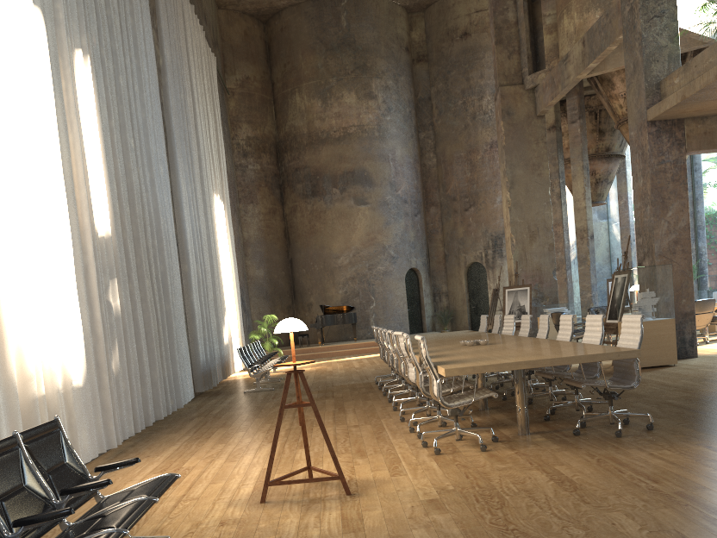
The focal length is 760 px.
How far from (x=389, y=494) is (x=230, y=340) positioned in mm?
13472

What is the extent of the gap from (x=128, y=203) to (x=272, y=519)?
650 cm

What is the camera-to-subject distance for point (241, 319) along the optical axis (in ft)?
70.4

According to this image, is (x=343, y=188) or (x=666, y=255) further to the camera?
(x=343, y=188)

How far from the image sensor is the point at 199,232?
1558 cm

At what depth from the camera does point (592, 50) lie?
15.6 metres

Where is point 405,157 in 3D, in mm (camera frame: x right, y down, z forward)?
(1605, -3757, 26737)

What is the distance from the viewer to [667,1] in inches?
499

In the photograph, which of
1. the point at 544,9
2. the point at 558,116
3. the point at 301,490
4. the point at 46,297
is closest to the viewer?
the point at 301,490

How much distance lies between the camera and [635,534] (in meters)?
3.77

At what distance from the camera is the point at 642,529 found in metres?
3.83

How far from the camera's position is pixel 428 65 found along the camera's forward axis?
2816cm

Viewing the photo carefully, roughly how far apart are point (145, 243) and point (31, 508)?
24.2ft

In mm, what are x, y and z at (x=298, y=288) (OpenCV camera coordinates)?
(-2115, 700, 26892)

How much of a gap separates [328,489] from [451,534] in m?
1.56

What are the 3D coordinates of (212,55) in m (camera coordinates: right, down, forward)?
(-3.97, -5.72, 21.64)

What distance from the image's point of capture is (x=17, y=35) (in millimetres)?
6984

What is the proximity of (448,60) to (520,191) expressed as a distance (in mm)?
9282

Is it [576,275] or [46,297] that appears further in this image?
[576,275]

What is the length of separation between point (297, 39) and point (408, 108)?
4342 mm

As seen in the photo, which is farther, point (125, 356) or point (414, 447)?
point (125, 356)

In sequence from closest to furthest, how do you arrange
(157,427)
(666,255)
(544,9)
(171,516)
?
(171,516)
(157,427)
(666,255)
(544,9)

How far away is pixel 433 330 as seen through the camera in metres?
27.2
